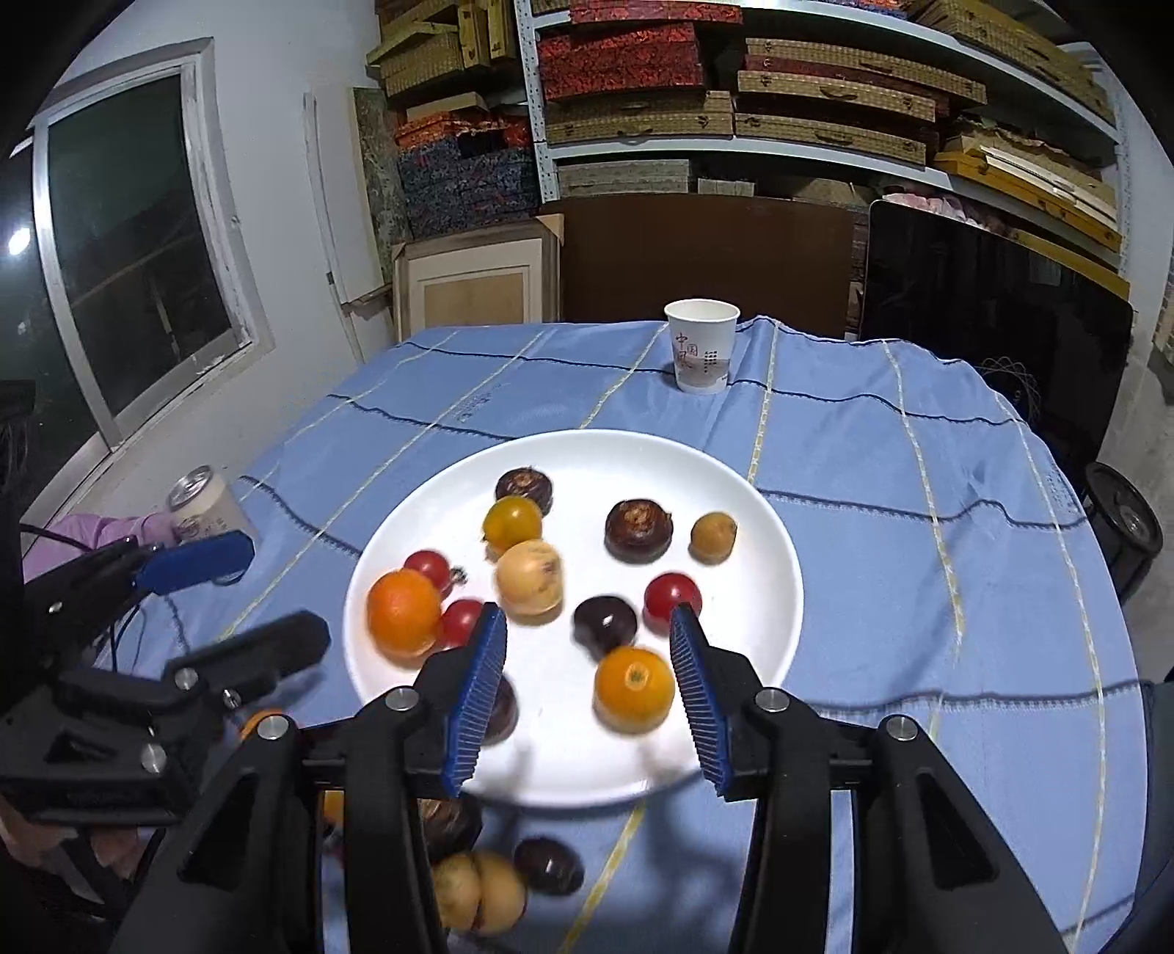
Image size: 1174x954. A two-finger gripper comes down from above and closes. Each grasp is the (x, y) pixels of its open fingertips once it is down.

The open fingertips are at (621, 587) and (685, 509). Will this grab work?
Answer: Yes

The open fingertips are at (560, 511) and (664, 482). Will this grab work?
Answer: No

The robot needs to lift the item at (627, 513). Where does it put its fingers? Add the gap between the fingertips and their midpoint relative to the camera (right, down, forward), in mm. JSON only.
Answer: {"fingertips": [[584, 560], [694, 519]], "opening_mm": 77, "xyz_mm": [32, 24, 280]}

